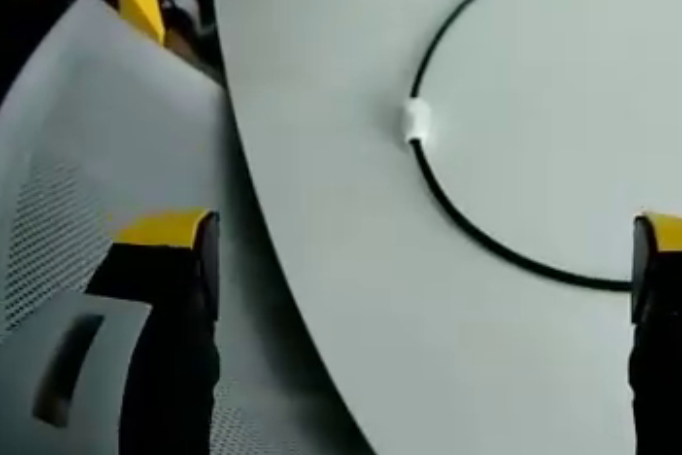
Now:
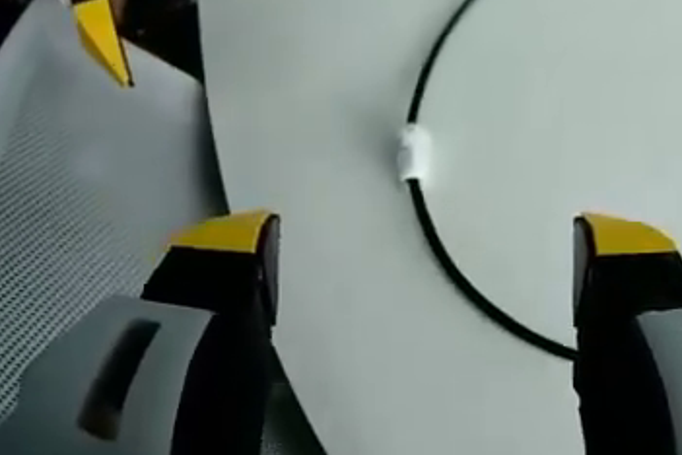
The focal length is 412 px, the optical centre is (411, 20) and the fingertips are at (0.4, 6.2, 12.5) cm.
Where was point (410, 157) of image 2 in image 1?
[412, 123]
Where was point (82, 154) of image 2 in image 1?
[112, 149]
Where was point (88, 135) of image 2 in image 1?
[118, 131]
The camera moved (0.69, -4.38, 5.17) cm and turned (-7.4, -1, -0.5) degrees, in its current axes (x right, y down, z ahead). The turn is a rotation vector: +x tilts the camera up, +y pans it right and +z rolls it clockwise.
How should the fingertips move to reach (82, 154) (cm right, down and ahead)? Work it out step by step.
Same point in image 1: (112, 149)
Lens distortion: too large to triangulate
Estimated depth ~ 19.9 cm
Right of the camera ~ -22.0 cm
Down from the camera ~ 8.9 cm
Offset = (right, down, depth) - fingertips = (-22.0, 8.9, 19.9) - (0.4, 6.2, 12.5) = (-22.4, 2.7, 7.4) cm
Is that point where the fingertips would close? no
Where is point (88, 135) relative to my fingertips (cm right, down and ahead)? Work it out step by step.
Same point in image 1: (118, 131)
Lens distortion: too large to triangulate
Estimated depth ~ 21.3 cm
Right of the camera ~ -22.5 cm
Down from the camera ~ 8.0 cm
Offset = (right, down, depth) - fingertips = (-22.5, 8.0, 21.3) - (0.4, 6.2, 12.5) = (-22.9, 1.8, 8.8) cm
Is that point where the fingertips would close? no
